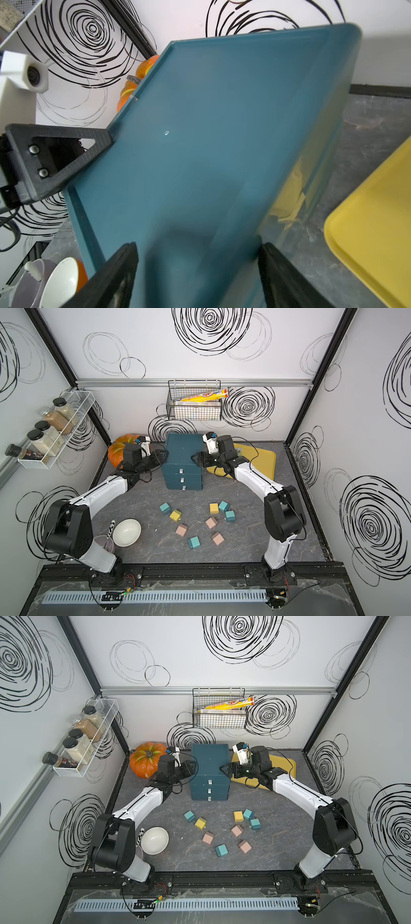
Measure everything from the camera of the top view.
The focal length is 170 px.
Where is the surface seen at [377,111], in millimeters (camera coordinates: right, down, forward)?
(268, -62, 283)

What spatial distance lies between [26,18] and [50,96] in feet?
0.640

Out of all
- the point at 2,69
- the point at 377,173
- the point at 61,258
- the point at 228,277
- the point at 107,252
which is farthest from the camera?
the point at 61,258

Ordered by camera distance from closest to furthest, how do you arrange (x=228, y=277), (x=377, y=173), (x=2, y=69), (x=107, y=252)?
1. (x=228, y=277)
2. (x=107, y=252)
3. (x=2, y=69)
4. (x=377, y=173)

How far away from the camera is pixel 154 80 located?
0.632 feet

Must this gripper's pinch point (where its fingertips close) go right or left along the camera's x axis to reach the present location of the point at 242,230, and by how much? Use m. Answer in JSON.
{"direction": "right", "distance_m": 0.021}

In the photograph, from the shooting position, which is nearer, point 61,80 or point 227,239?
point 227,239

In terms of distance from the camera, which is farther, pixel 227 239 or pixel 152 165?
pixel 152 165

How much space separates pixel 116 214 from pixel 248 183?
100 mm

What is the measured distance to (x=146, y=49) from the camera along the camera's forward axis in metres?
0.624

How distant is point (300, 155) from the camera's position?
0.291ft

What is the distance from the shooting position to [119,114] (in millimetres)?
188

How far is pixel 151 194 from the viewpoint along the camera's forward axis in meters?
0.118

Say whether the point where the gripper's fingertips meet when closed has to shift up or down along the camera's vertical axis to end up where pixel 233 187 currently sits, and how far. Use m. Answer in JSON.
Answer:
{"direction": "up", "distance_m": 0.034}

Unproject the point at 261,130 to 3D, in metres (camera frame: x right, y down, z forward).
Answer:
(0.032, -0.013, 0.103)

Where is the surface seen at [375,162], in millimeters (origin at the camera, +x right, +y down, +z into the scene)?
(238, 12, 256)

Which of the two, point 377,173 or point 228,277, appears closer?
point 228,277

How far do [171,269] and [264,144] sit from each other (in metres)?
0.080

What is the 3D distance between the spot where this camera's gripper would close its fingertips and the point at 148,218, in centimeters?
3.8

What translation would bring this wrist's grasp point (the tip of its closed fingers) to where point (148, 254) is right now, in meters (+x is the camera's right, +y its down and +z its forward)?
(-0.030, 0.005, 0.004)

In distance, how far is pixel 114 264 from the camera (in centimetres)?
7.4

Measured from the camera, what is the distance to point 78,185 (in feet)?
0.539

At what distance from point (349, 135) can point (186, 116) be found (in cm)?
28.4

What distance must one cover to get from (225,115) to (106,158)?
0.122m

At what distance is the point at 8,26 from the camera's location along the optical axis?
33.5 centimetres

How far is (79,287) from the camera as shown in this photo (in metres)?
0.333

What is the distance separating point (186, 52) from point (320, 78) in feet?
0.460
